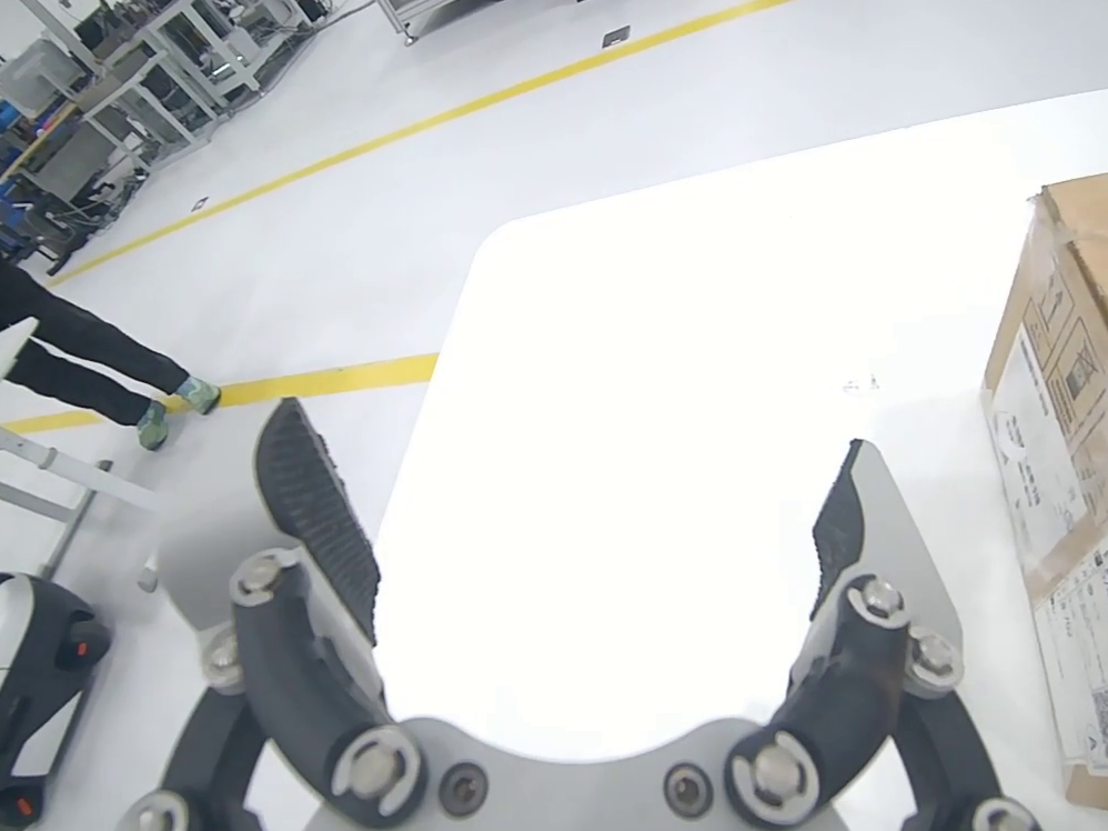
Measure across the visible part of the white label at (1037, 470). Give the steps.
Real size ≈ 10.2 cm
Edges: (1010, 351), (1055, 544)
Apparent size = √((1055 − 1010)² + (544 − 351)²) = 198 px
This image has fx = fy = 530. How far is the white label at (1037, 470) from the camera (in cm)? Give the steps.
Distance = focal length × real size / apparent size = 530 × 10.2 / 198 = 27.3 cm
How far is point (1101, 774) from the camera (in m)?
0.200
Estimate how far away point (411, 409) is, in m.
1.437
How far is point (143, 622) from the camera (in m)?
1.411
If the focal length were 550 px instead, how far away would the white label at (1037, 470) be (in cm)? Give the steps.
Distance = focal length × real size / apparent size = 550 × 10.2 / 198 = 28.3 cm
